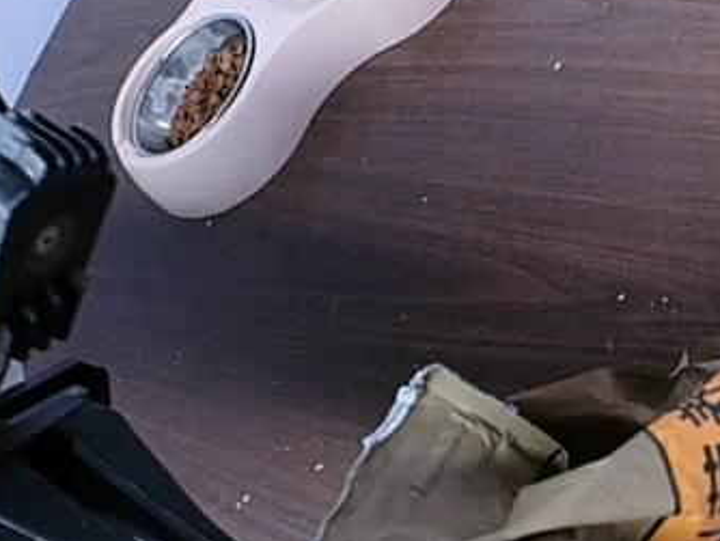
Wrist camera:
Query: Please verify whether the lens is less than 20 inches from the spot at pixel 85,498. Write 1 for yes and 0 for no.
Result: 1
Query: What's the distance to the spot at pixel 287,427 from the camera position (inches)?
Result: about 15.9 inches
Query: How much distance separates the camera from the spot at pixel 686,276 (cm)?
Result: about 32.9 centimetres
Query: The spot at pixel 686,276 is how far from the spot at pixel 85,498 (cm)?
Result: about 28.3 centimetres
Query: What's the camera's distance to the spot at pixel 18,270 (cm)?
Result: about 13.9 centimetres
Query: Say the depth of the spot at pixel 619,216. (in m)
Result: about 0.358 metres
